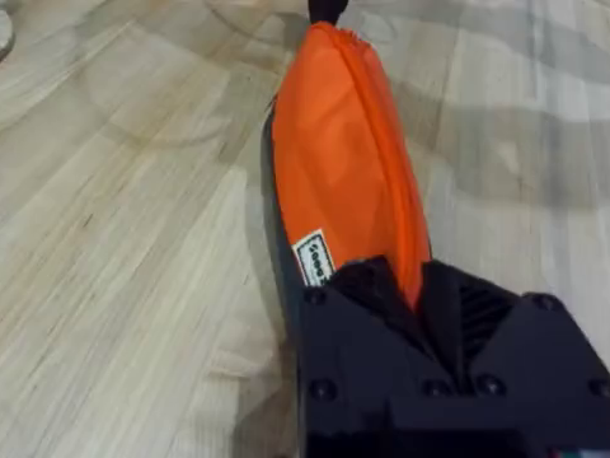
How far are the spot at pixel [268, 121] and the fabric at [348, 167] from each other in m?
Straight line: 0.147 meters.

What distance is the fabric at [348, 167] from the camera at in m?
I'd say 0.224 meters.

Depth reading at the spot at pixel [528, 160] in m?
That's 0.403 meters.

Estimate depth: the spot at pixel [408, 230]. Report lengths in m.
The depth is 0.200 meters.

